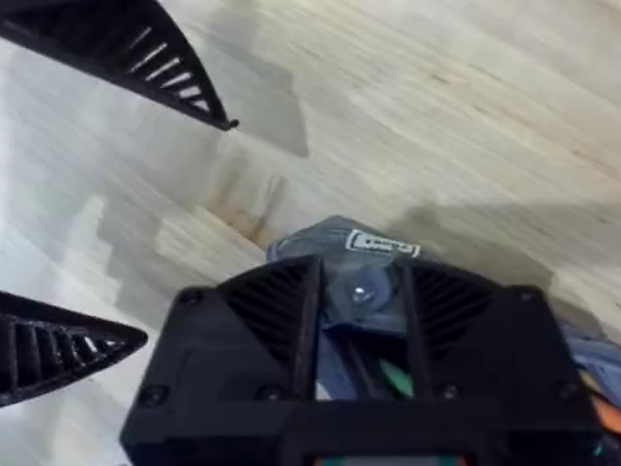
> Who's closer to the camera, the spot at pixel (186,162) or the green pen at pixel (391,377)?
The green pen at pixel (391,377)
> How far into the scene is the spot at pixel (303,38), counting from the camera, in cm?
About 29.7 cm
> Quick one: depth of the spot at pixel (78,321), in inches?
About 7.6 in
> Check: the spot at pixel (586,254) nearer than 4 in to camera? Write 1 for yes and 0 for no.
0
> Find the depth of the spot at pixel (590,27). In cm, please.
About 25.0 cm
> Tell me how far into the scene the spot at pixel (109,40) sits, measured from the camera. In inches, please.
About 6.9 in
